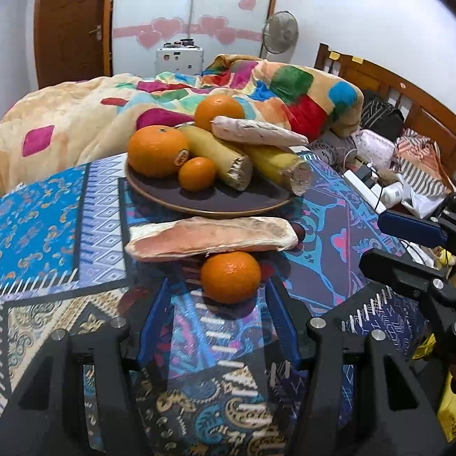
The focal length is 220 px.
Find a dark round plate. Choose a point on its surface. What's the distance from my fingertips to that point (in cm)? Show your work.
Where the fingertips would meet: pixel (218, 282), depth: about 13.1 cm
Dark round plate: pixel (221, 201), depth: about 19.1 cm
Forward = object depth - fingertip depth = 19.1 - 13.1 = 6.0 cm
Right of the fingertips: about 0.2 cm
Down from the fingertips: about -5.6 cm
Total distance = sqrt(forward^2 + right^2 + down^2) = sqrt(6.0^2 + 0.2^2 + (-5.6)^2) = 8.2 cm
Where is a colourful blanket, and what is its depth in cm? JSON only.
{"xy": [65, 125], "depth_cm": 36.8}
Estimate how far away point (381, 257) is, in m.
0.089
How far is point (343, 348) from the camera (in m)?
0.062
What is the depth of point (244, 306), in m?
0.135
